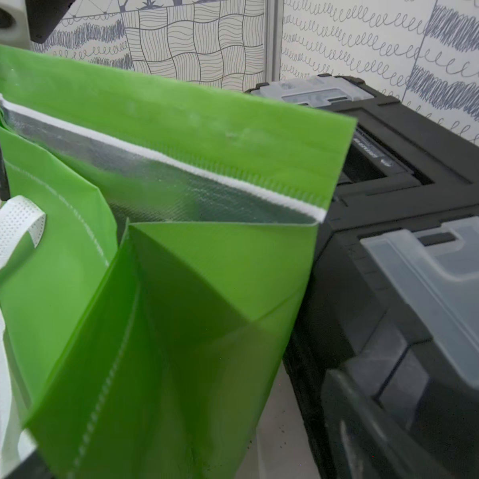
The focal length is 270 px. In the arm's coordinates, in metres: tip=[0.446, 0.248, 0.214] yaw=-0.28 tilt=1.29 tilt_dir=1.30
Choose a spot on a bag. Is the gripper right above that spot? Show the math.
Bag: at (170, 170)
Spot straight below the gripper: (223, 405)
Gap right in the picture ≈ -0.021 m
Gap up in the picture ≈ 0.063 m
Picture right, in the arm's axes = (cos(yaw), sin(yaw)) = (cos(-0.28), sin(-0.28)) = (0.961, -0.276)
Picture up, in the arm's axes = (-sin(yaw), cos(yaw)) = (0.276, 0.961)
Move = gap right × picture right + gap up × picture up = -0.021 × (0.961, -0.276) + 0.063 × (0.276, 0.961) = (-0.003, 0.066) m
New position = tip + move = (0.446, 0.248) + (-0.003, 0.066) = (0.443, 0.314) m
Distance to move = √((-0.003)² + 0.066²) = 0.066 m
Lined up (within 0.02 m)? 0.066 ≥ 0.02, so no
